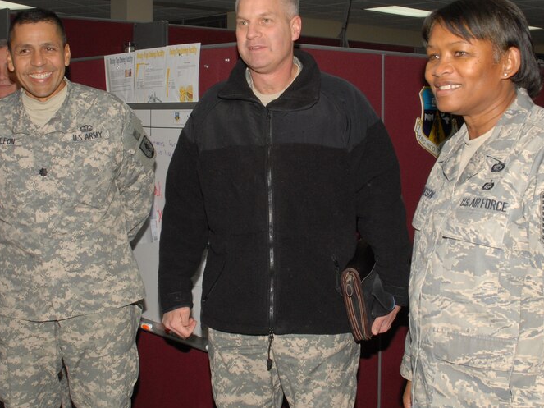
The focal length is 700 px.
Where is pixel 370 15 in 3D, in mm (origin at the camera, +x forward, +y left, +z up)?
(12596, -1775, 3409)

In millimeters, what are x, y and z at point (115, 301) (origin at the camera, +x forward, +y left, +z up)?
(2248, 510, -318)

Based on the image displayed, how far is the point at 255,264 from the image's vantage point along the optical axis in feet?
6.27

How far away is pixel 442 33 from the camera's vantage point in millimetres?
1512

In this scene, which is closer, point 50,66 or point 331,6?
point 50,66

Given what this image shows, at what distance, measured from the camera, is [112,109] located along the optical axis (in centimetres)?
229

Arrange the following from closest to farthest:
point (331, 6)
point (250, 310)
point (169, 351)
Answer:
1. point (250, 310)
2. point (169, 351)
3. point (331, 6)

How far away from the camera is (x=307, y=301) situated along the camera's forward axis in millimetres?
1917

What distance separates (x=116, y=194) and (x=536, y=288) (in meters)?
1.41

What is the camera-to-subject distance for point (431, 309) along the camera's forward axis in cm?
152

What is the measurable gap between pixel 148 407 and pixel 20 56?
162 centimetres

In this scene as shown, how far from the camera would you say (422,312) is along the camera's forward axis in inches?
61.1

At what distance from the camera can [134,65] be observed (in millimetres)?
2897

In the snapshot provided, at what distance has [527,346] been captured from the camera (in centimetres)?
137

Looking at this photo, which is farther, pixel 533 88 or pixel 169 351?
pixel 169 351

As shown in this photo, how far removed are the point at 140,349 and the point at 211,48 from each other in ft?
4.42

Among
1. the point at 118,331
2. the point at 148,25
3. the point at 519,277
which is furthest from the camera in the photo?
the point at 148,25

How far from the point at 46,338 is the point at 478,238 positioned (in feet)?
4.72

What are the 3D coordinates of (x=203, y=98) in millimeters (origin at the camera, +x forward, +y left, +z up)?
(2064, 206, 314)

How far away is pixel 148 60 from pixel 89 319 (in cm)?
113

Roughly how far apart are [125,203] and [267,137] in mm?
711

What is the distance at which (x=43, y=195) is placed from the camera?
2159mm

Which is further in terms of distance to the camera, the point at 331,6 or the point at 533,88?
the point at 331,6
